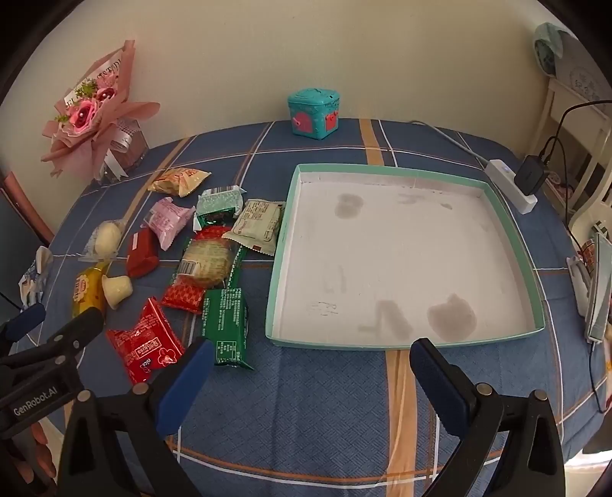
### depth of pixel (475, 382)
Reply in plain English.
Relative to the camera, pixel (475, 382) sits at a depth of 16.3 centimetres.

### What's the range from the camera to pixel (394, 206)? Reply in plain English.
The camera sees pixel (394, 206) at a depth of 28.0 centimetres.

### please estimate depth for pixel (322, 312)
Reply in plain English.
In this image, the depth of pixel (322, 312) is roughly 21.6 centimetres.

### which is nearer, pixel (502, 364) or pixel (139, 146)
Reply in plain English.
Of pixel (502, 364) and pixel (139, 146), the camera is closer to pixel (502, 364).

### From where this photo was taken, how far away is pixel (224, 379)? Reply in plain English.
The depth of pixel (224, 379) is 18.7 centimetres.

### Find the distance between pixel (475, 382) and pixel (394, 206). Reply in plain English.
The segment joining pixel (475, 382) and pixel (394, 206) has a length of 22.6 centimetres.

